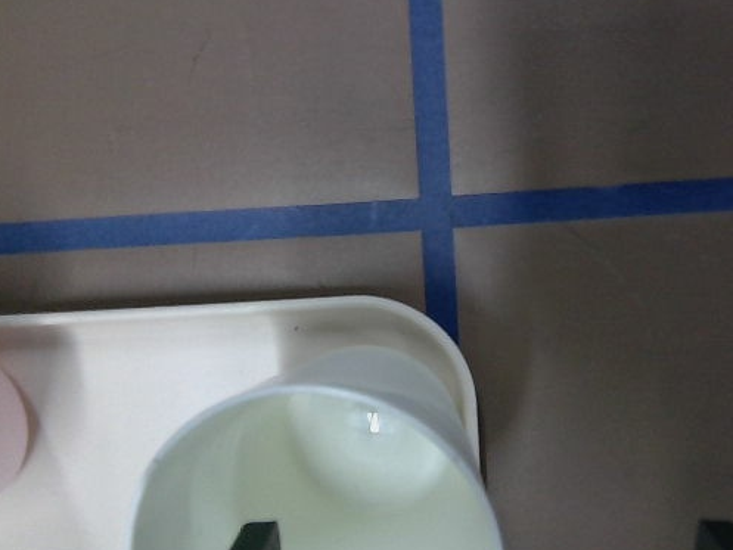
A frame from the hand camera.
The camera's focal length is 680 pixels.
[request] Where's the pale cup at pixel (334, 479) relative to the claw, left or right?
[reply] Left, judging by the image.
[request] How much does the wrist need to advance for the fingertips to be even with the pale cup at pixel (334, 479) (inches)?
[reply] 2.3in forward.
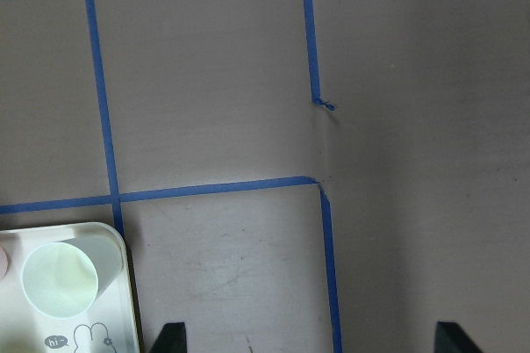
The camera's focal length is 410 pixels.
[request] Where's the pale green cup at pixel (60, 278) relative to the claw, left or right?
[reply] Left, judging by the image.
[request] How much does the wrist need to advance for the fingertips to be even with the pale green cup at pixel (60, 278) (inches)?
[reply] 11.5in forward.
